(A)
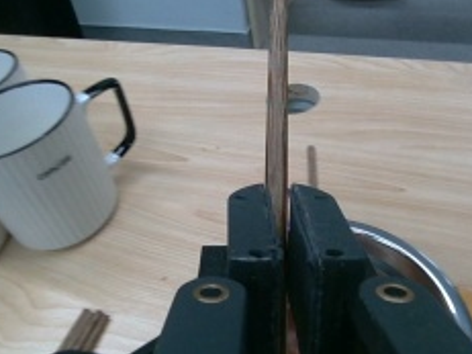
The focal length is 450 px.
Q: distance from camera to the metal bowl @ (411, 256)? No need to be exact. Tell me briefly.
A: Around 9 in.
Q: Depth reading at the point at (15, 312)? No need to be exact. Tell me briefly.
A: Roughly 12 in from the viewpoint.
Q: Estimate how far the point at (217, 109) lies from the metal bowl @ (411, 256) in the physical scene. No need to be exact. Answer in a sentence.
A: It's about 10 in.
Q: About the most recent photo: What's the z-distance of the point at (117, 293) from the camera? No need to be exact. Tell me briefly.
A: Close to 12 in.
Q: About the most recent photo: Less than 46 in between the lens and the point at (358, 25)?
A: no
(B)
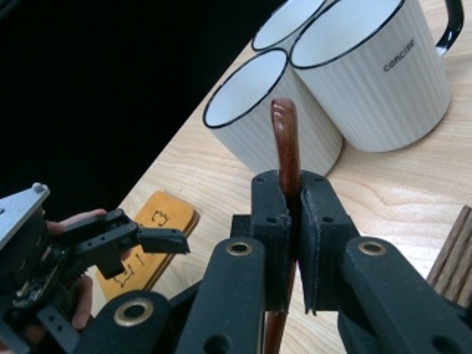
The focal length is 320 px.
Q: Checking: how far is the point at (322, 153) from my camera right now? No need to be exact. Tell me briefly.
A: Around 10 in.
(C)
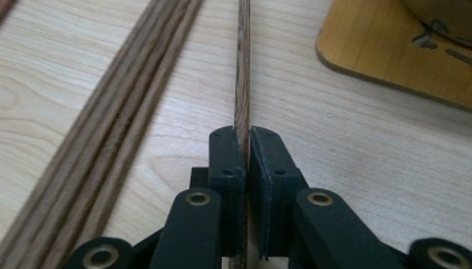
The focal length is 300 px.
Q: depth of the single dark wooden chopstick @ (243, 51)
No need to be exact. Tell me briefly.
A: Close to 5 in.
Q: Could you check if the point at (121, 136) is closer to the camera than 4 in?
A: no
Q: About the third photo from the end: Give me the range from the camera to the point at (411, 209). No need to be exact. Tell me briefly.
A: Roughly 12 in from the viewpoint.
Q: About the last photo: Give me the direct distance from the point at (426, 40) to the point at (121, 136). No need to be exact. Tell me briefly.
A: About 6 in.
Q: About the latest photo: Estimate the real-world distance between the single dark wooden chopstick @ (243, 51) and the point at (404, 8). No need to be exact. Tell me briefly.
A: Best guess: 3 in.
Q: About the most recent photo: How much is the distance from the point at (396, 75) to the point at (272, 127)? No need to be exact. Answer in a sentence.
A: They're about 2 in apart.
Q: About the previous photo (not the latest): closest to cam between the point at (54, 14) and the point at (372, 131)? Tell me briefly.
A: The point at (372, 131), by the look of it.
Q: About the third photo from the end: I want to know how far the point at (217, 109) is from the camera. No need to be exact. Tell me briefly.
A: 17 in from the camera.
